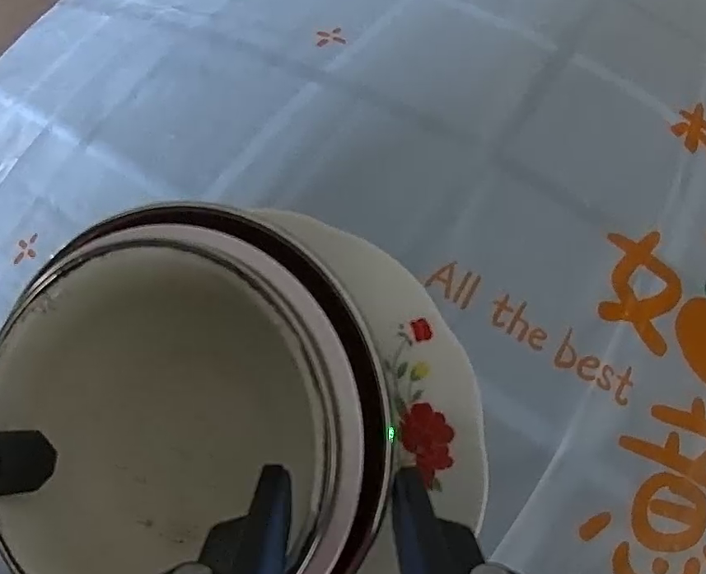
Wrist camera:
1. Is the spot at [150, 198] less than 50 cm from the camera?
Yes
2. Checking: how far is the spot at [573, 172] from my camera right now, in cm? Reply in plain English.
Measured from the camera, the spot at [573, 172] is 23.6 cm away.
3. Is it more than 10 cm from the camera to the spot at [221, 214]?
Yes
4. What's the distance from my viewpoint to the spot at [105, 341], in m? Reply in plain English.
Seen from the camera, the spot at [105, 341] lies at a depth of 0.135 m.
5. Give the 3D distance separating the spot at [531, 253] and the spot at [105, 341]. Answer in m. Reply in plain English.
The real-world distance between the spot at [531, 253] and the spot at [105, 341] is approximately 0.179 m.
